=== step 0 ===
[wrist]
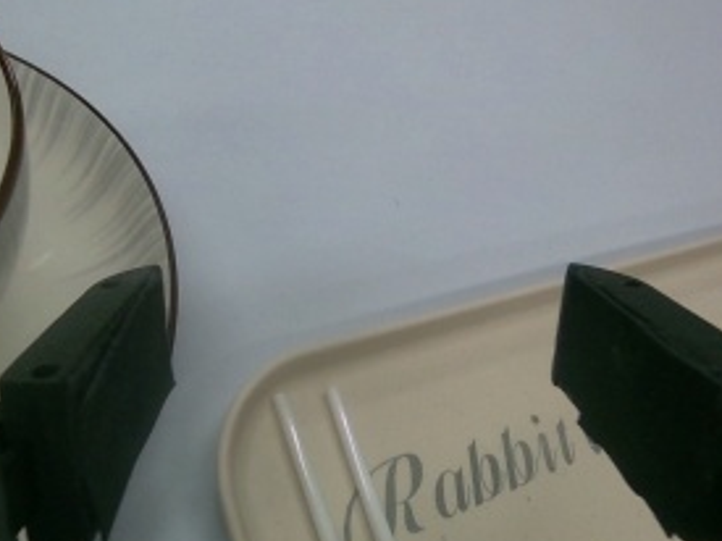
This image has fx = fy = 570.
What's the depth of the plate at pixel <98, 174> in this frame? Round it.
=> 6in.
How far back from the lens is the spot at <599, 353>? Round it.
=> 4in.
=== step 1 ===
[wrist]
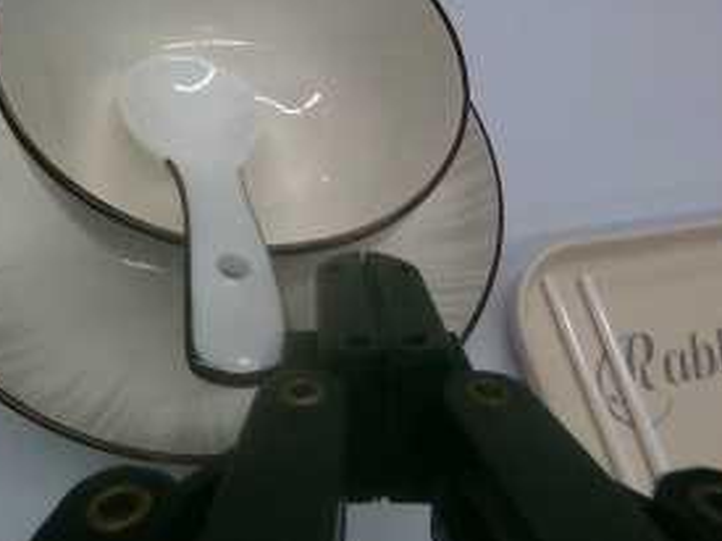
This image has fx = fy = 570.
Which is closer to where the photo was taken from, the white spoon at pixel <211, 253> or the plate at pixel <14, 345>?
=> The white spoon.
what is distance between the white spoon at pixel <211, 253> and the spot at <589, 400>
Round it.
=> 6in.
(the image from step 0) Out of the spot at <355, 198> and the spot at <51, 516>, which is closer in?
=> The spot at <51, 516>.
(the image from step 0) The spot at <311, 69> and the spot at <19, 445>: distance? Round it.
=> 8in.
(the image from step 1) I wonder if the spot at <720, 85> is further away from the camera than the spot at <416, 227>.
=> Yes.
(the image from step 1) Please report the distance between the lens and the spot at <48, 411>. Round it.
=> 5in.
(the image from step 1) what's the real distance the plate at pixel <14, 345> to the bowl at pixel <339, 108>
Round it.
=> 5in.
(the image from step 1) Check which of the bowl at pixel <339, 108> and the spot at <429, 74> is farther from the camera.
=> The bowl at pixel <339, 108>.
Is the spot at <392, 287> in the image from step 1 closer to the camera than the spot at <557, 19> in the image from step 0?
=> Yes.
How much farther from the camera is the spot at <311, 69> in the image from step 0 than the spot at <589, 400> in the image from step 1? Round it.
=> 2in.
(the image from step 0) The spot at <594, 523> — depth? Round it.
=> 7in.
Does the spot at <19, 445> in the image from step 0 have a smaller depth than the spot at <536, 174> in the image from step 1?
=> Yes.
